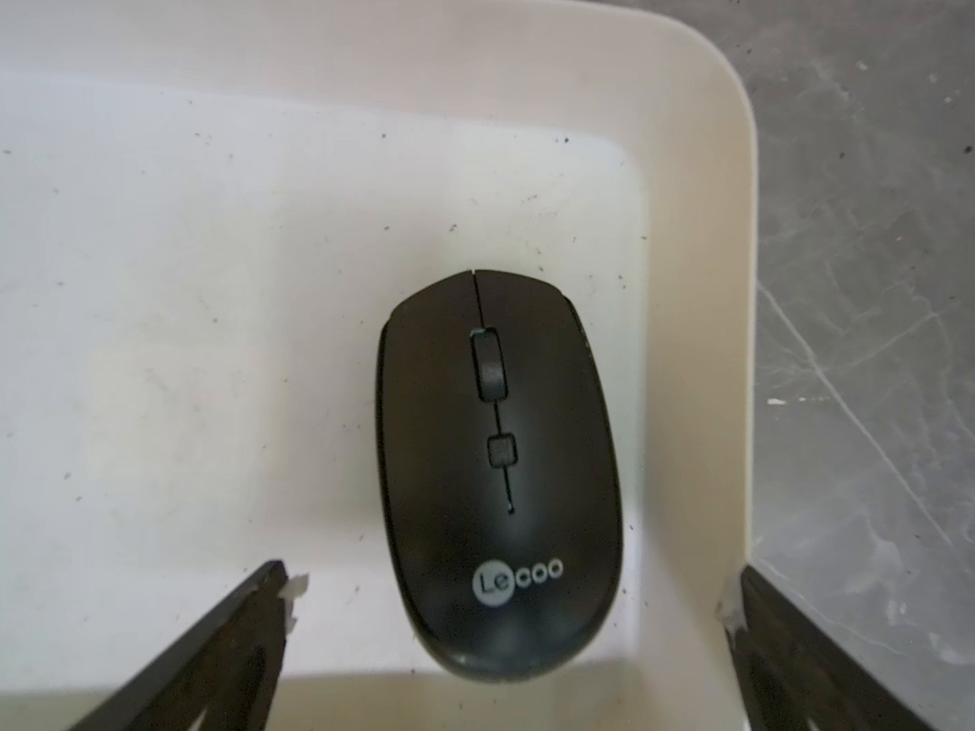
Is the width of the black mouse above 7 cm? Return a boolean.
False
